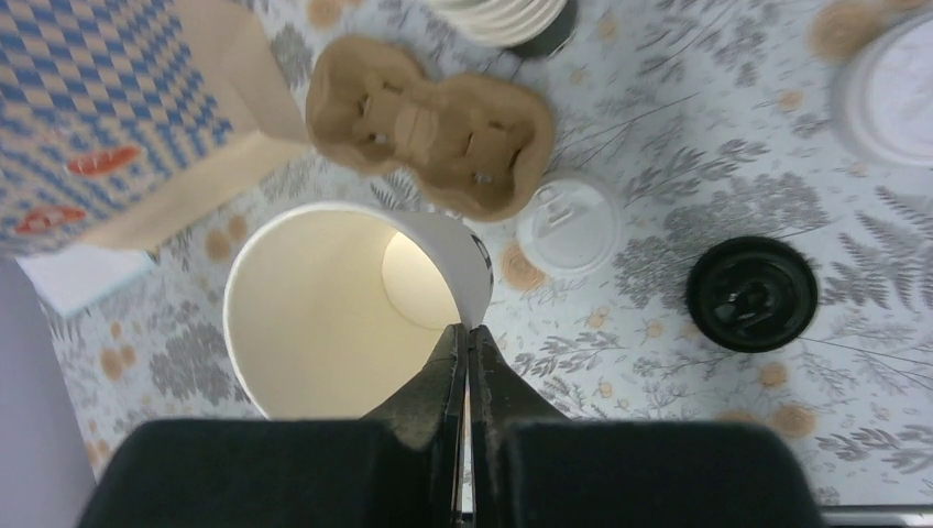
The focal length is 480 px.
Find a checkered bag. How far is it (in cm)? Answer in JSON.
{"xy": [131, 105], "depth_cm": 31.6}
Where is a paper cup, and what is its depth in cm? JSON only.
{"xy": [354, 275], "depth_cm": 21.6}
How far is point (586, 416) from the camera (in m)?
0.427
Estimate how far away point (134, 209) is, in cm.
46.0
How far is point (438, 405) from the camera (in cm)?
8.3
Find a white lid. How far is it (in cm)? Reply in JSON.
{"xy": [568, 220], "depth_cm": 39.2}
